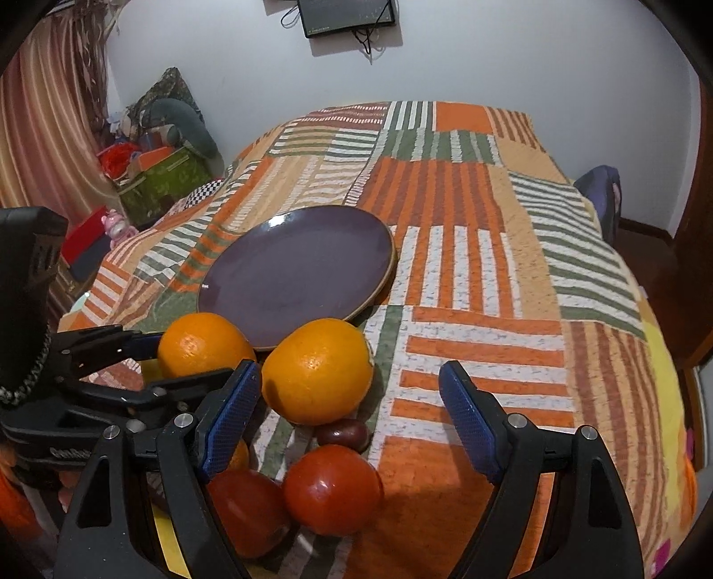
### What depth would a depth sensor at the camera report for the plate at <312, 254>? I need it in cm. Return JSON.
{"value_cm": 27.2}

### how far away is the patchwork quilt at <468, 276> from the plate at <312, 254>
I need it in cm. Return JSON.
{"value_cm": 15.0}

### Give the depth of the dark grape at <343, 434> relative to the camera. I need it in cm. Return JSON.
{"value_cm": 12.8}

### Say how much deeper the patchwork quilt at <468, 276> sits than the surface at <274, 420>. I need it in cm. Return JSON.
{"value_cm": 5.5}

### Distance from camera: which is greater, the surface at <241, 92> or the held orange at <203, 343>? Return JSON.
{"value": "surface at <241, 92>"}

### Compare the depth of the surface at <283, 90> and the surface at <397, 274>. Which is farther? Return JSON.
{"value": "surface at <283, 90>"}

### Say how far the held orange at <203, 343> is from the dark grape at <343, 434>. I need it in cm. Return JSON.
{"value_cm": 9.1}

